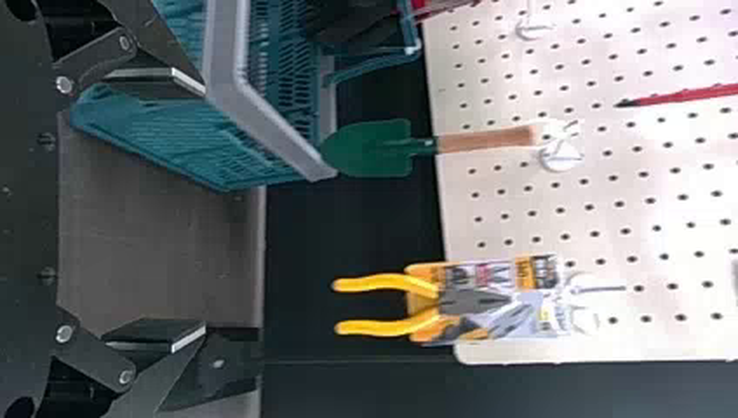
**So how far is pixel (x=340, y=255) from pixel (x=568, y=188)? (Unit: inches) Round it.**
11in

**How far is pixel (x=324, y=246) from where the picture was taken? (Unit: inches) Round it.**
I'd estimate 20in.

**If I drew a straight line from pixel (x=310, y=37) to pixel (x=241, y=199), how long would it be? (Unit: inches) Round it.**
I'd say 9in.

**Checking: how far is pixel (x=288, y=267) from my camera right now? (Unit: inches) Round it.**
I'd estimate 21in.

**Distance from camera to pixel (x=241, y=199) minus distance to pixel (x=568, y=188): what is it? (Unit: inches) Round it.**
4in more distance.

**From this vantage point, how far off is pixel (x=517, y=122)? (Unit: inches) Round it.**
18in from the camera.

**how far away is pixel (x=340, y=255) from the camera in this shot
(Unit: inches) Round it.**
Roughly 20in from the viewpoint.

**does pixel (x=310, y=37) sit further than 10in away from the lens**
Yes

